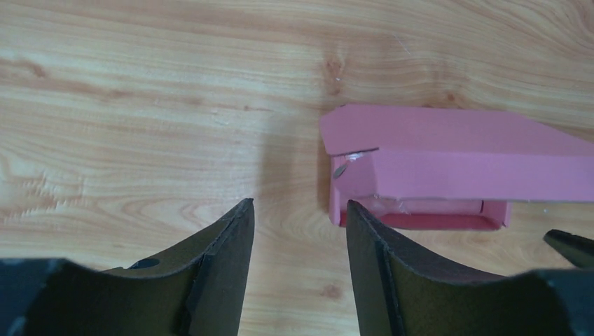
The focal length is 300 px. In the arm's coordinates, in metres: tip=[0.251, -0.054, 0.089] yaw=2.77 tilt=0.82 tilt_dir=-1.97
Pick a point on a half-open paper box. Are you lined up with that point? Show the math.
Half-open paper box: at (436, 166)
Spot straight below the gripper: (296, 186)
Gap right in the image ≈ 0.065 m
Gap up in the image ≈ 0.021 m
Image right, in the arm's axes = (cos(yaw), sin(yaw)) = (cos(2.77), sin(2.77)) = (-0.932, 0.363)
Image up, in the arm's axes = (-sin(yaw), cos(yaw)) = (-0.363, -0.932)
Move = gap right × image right + gap up × image up = 0.065 × (-0.932, 0.363) + 0.021 × (-0.363, -0.932) = (-0.068, 0.004) m
Goal = tip + move = (0.251, -0.054) + (-0.068, 0.004) = (0.183, -0.050) m
Distance to move = √((-0.068)² + 0.004²) = 0.068 m
Lined up (within 0.02 m)? 0.068 ≥ 0.02, so no
